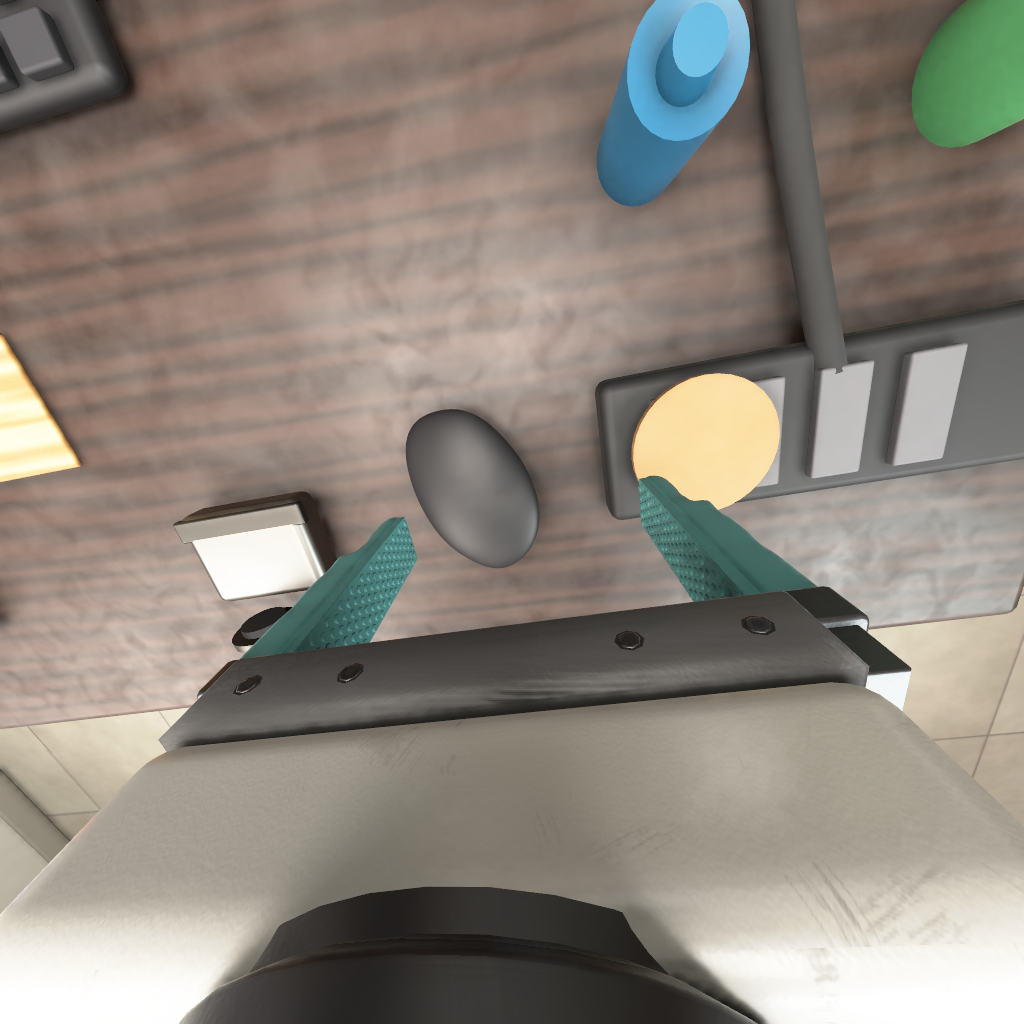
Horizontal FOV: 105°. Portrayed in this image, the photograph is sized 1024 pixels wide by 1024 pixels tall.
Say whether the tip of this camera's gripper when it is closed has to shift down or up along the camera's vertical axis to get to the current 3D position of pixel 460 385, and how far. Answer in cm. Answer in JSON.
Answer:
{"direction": "up", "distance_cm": 9.6}

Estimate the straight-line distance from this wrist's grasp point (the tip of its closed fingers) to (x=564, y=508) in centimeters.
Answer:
13.2

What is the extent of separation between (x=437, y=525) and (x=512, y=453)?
8.2 centimetres

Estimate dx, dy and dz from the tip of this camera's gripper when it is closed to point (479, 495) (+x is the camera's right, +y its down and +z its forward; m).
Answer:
(-0.028, -0.016, 0.096)

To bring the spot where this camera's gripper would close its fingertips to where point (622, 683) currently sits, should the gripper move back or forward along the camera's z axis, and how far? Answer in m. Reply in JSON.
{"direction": "back", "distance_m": 0.128}

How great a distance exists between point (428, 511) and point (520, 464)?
0.081 meters

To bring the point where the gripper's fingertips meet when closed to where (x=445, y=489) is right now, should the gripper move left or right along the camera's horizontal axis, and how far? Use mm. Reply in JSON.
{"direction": "left", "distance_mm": 54}

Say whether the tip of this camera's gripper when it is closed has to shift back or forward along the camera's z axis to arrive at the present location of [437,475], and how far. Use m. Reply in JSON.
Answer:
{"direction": "forward", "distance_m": 0.098}

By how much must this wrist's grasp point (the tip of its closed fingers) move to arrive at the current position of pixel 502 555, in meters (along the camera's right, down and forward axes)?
(-0.012, 0.030, 0.118)

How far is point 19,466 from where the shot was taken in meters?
0.312

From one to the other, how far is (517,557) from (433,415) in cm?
12.5

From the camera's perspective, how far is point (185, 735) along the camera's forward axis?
64mm

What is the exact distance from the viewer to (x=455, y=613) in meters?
0.354

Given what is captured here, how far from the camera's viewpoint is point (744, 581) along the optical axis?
92mm

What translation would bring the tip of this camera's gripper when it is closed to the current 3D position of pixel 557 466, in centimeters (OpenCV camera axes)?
(3.0, -3.9, 11.3)

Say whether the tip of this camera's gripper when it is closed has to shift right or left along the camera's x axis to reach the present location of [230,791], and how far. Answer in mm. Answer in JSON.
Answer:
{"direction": "left", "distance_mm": 43}

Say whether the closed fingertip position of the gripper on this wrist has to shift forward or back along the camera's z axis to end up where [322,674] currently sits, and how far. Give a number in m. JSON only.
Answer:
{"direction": "back", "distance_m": 0.114}

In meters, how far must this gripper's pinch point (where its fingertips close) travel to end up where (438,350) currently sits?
0.156

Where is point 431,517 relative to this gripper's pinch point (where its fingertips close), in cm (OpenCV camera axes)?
(-6.7, 0.0, 11.5)

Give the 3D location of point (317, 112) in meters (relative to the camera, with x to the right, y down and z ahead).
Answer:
(-0.114, -0.234, 0.226)
